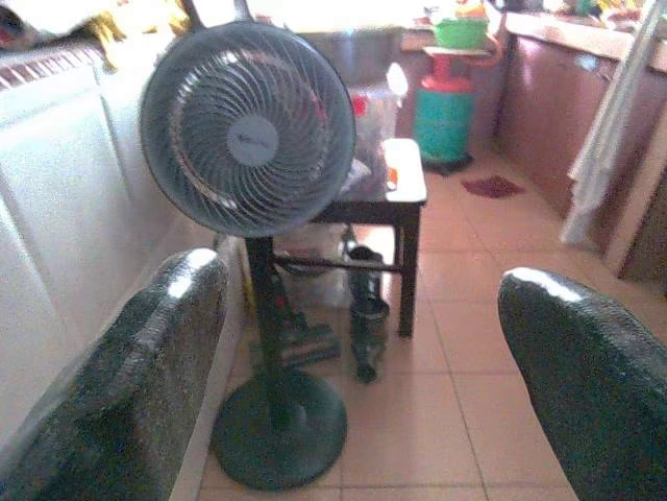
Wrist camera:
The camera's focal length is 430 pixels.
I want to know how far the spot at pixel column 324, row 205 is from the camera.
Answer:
Approx. 53.2 cm
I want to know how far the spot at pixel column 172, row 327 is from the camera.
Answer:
Approx. 7.0 cm
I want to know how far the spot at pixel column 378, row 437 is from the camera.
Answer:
Approx. 90.6 cm
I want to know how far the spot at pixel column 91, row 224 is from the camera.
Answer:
Approx. 46.4 cm
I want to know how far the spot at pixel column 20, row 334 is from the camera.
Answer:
Approx. 35.6 cm
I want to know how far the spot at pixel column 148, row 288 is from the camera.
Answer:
Approx. 8.2 cm
